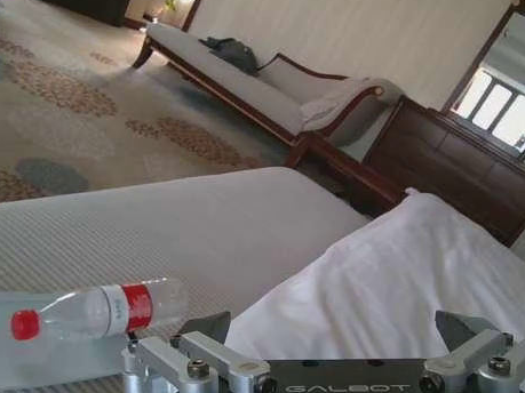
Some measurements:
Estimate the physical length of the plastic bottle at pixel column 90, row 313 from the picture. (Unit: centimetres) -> About 21.0 cm
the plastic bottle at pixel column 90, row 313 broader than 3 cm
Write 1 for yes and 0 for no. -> 1
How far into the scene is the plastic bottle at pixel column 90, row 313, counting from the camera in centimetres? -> About 51.9 cm
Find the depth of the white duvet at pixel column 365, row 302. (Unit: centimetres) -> About 63.4 cm
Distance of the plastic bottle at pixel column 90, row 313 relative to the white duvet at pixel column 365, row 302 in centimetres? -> About 35.1 cm
